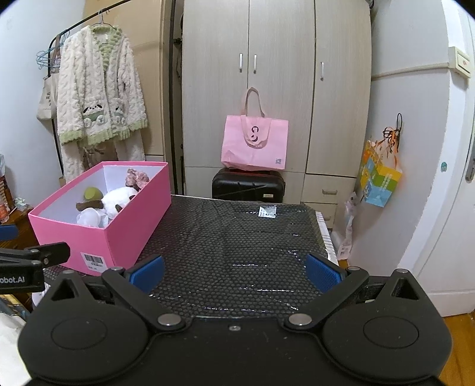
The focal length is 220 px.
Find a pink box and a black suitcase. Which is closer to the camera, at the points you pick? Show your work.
Pink box: pixel (98, 249), depth ≈ 27.9 cm
Black suitcase: pixel (231, 184), depth ≈ 105.3 cm
Depths: 27.9 < 105.3
Closer: pink box
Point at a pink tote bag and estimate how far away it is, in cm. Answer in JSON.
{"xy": [254, 142], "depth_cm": 104.5}
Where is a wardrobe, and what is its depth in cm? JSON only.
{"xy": [304, 53], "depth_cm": 90.5}
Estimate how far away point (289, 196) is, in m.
1.30
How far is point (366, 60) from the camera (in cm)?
86.4
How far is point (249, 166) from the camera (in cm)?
107.2
